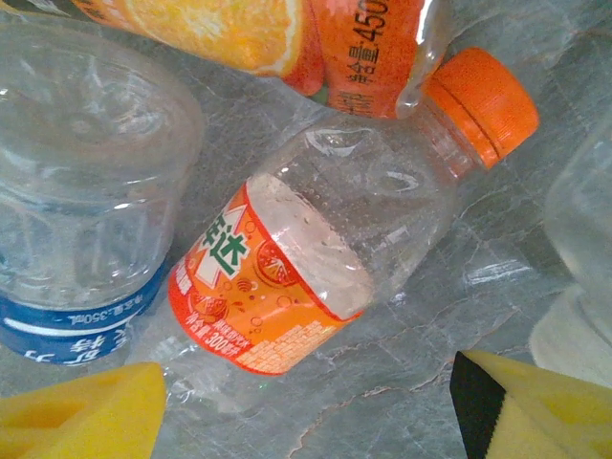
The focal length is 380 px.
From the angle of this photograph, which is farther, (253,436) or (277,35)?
(253,436)

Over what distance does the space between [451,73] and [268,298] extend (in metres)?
0.076

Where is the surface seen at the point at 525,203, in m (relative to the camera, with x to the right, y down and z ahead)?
(0.076, -0.009, 0.127)

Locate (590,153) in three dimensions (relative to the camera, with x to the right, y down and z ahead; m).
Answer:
(0.090, -0.024, 0.115)

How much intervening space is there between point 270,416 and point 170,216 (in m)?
0.141

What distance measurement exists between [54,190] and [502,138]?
0.111 metres

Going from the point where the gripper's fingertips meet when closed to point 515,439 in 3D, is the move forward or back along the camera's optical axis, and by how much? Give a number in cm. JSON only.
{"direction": "back", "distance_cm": 2.9}

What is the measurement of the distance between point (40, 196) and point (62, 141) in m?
0.016

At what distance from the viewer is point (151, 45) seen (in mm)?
140

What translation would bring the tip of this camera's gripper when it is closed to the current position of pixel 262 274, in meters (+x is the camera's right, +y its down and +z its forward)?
(-0.012, -0.022, 0.011)

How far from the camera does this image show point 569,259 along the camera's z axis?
13.0 cm

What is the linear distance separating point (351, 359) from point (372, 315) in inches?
1.11

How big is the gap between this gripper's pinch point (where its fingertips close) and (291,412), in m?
0.127

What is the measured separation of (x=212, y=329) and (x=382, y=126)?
75 millimetres

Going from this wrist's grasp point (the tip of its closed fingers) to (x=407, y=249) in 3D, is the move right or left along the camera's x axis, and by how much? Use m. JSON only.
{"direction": "right", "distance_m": 0.028}

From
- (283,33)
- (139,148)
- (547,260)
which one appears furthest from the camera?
(547,260)

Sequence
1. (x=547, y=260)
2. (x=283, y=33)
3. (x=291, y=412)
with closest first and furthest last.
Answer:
(x=283, y=33) < (x=547, y=260) < (x=291, y=412)

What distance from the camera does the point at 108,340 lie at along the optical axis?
0.153 meters

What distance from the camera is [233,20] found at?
7.6cm

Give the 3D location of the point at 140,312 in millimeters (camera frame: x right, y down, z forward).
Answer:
(-65, 33, 152)

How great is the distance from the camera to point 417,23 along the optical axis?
0.064 meters

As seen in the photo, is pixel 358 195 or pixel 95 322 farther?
pixel 95 322

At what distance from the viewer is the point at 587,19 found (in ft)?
0.339

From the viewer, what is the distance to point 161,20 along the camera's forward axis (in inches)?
3.35

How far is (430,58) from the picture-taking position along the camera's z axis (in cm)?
7.1

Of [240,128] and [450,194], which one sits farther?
[240,128]

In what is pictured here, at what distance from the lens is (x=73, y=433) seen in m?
0.061
